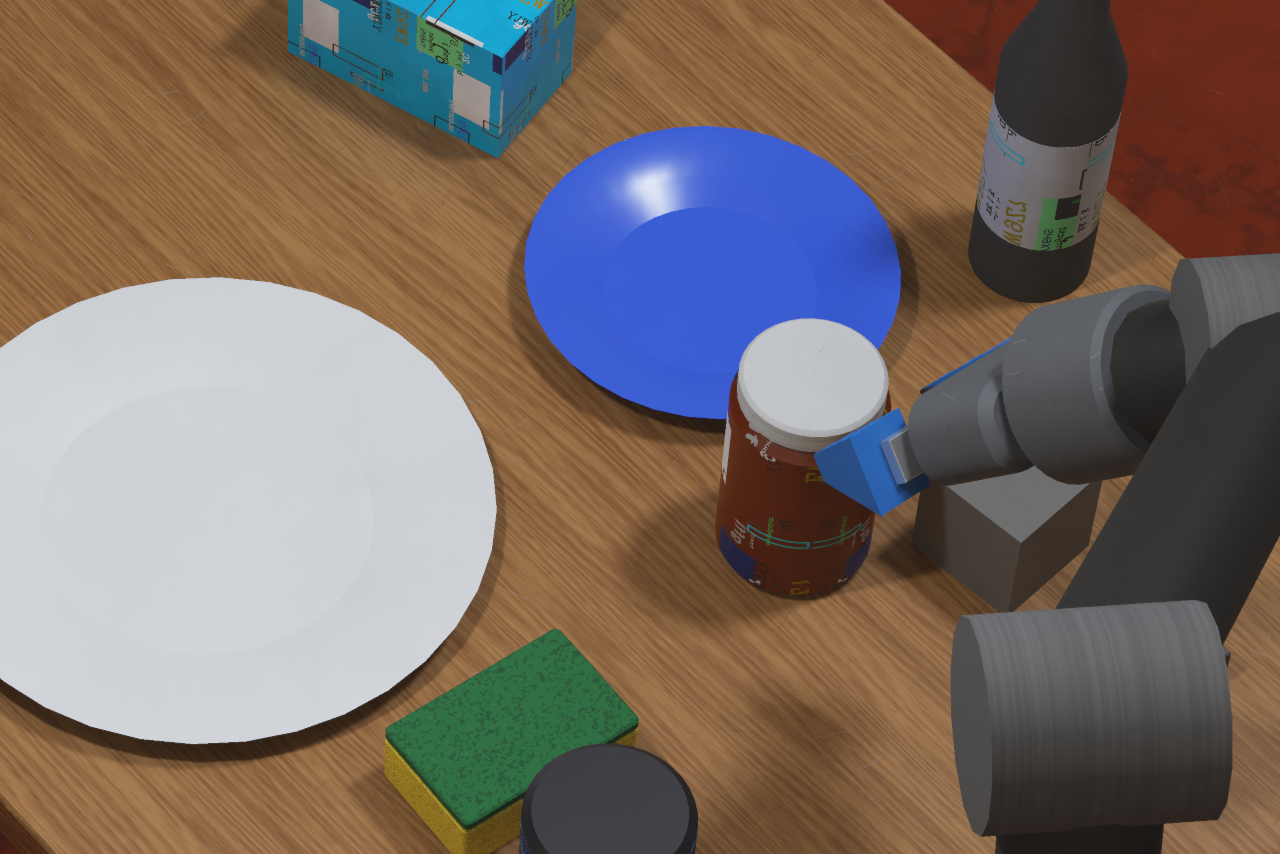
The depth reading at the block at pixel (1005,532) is 2.2 meters.
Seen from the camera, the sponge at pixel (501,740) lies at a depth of 2.2 meters.
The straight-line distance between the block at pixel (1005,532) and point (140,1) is 0.5 meters.
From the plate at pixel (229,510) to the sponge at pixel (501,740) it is 0.2 meters.
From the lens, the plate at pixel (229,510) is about 2.3 meters away.
